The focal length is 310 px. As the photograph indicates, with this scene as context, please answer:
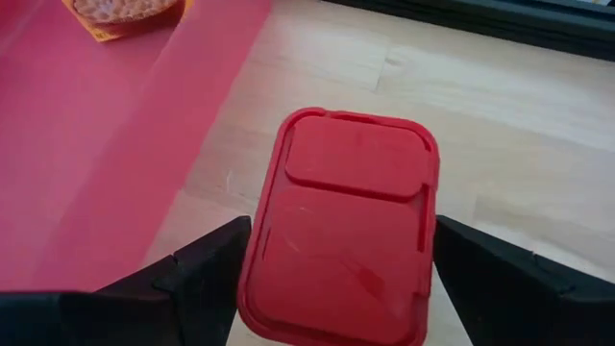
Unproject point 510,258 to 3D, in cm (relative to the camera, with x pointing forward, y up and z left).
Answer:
(7.2, -2.0, -4.7)

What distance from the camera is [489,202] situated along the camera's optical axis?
6.34 inches

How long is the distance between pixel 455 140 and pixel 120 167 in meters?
0.196

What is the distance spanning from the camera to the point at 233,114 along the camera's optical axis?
19.1cm

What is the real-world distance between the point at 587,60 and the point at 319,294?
0.222 meters

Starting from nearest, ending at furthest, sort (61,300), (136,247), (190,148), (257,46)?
(61,300) < (136,247) < (190,148) < (257,46)

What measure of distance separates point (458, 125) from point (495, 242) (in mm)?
113

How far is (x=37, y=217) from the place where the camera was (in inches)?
6.90

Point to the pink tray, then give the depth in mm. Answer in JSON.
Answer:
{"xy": [86, 125], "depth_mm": 196}

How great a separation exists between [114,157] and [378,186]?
0.562 feet

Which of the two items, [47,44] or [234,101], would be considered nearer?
[234,101]

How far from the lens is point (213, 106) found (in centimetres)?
19.8

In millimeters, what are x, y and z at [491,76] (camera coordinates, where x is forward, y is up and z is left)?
(188, 59, -111)

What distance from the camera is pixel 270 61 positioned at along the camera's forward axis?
203 mm

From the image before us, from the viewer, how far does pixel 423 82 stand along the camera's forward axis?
0.190m

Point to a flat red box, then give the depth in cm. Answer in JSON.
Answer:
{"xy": [347, 226], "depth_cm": 8.2}

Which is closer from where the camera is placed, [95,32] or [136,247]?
[136,247]

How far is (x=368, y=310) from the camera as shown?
0.245 ft

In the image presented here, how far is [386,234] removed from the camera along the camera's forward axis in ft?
0.265
